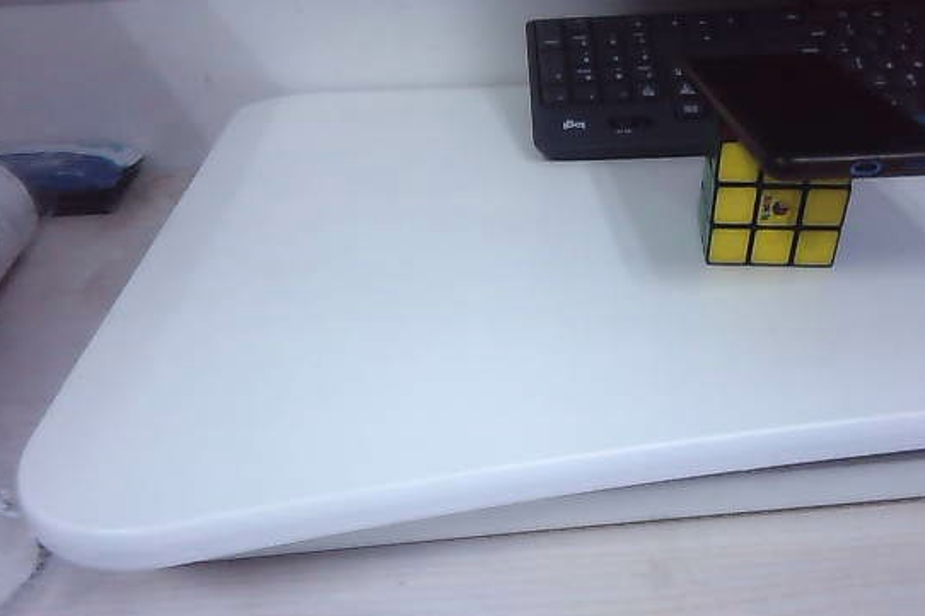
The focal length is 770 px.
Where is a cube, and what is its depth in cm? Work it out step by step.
Position in the image: (756, 220)
Endpoints: (702, 197), (840, 230)
Span in pixels = √((840 − 702)² + (230 − 197)²) = 142 px
True span ≈ 6.3 cm
Depth = focal length × true span / span in pixels = 770 × 6.3 / 142 = 34.2 cm
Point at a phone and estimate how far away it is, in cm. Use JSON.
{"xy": [802, 115], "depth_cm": 32.3}
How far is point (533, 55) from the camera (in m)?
0.504
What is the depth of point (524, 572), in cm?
28.5
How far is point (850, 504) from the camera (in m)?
0.304
